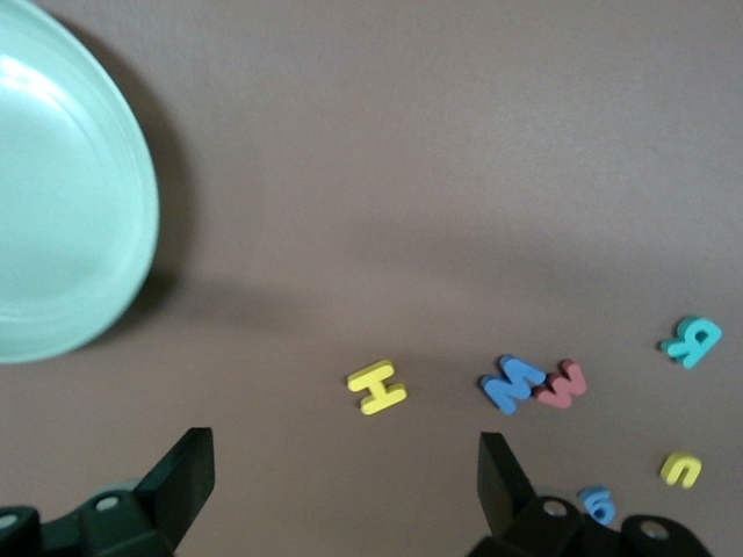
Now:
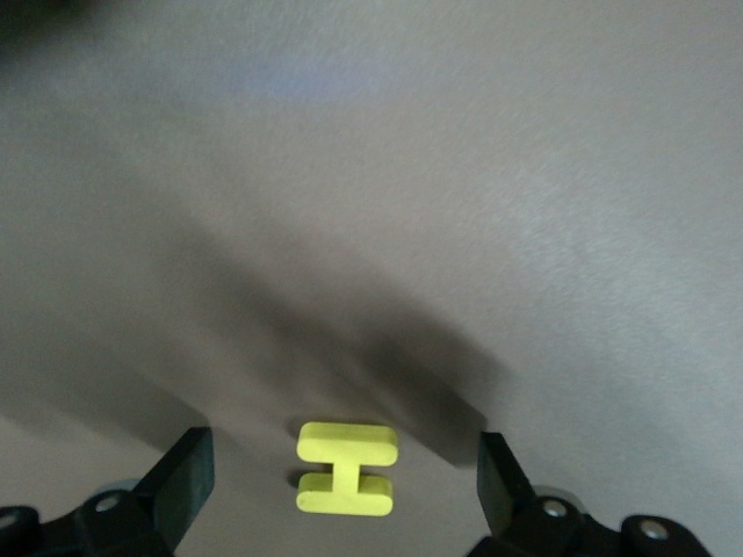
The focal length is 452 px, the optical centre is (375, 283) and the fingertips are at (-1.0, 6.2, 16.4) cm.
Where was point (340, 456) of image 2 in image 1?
[369, 381]
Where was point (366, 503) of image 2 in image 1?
[392, 396]
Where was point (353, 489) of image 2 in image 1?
[383, 393]
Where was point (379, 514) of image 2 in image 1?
[401, 399]
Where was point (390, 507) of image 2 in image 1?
[405, 393]
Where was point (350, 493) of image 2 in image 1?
[382, 396]
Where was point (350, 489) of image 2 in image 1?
[381, 393]
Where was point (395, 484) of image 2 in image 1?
[403, 383]
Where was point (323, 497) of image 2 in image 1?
[372, 404]
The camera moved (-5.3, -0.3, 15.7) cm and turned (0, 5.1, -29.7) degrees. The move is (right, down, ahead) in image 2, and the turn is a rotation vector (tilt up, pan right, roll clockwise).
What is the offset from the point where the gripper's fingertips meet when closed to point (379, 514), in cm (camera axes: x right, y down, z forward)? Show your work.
In image 1: (401, 399)
Lens distortion: small
Without the rotation = (401, 399) rotated by (0, -5.1, 29.7) degrees = (301, 387)
Parallax in y = 387 - 514 = -127 px
Pixels from centre = 387 - 283 = 104 px
Depth = (focal length * move down - pixels from centre * move ahead) / parallax = (452 * (-0.3) - 104 * 15.7) / (-127) = (-135.6 - 1632.8) / (-127) = -1768.4 / (-127) = 13.9 cm
Right of the camera = (x - centre x) * depth / focal length = (379 - 375) * 13.9 / 452 = 0.1 cm
Down from the camera = (y - centre y) * depth / focal length = (514 - 283) * 13.9 / 452 = 7.1 cm
Offset = (right, down, depth) - fingertips = (0.1, 7.1, 13.9) - (-1.0, 6.2, 16.4) = (1.1, 0.9, -2.5) cm
Is that point where the fingertips would close? maybe
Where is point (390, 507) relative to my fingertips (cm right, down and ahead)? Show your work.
In image 1: (405, 393)
Lens distortion: small
Without the rotation = (405, 393) rotated by (0, -5.1, 29.7) degrees = (308, 384)
Parallax in y = 384 - 507 = -123 px
Pixels from centre = 384 - 283 = 101 px
Depth = (focal length * move down - pixels from centre * move ahead) / parallax = (452 * (-0.3) - 101 * 15.7) / (-123) = (-135.6 - 1585.7) / (-123) = -1721.3 / (-123) = 14.0 cm
Right of the camera = (x - centre x) * depth / focal length = (390 - 375) * 14.0 / 452 = 0.5 cm
Down from the camera = (y - centre y) * depth / focal length = (507 - 283) * 14.0 / 452 = 6.9 cm
Offset = (right, down, depth) - fingertips = (0.5, 6.9, 14.0) - (-1.0, 6.2, 16.4) = (1.5, 0.7, -2.4) cm
Is that point where the fingertips would close? yes
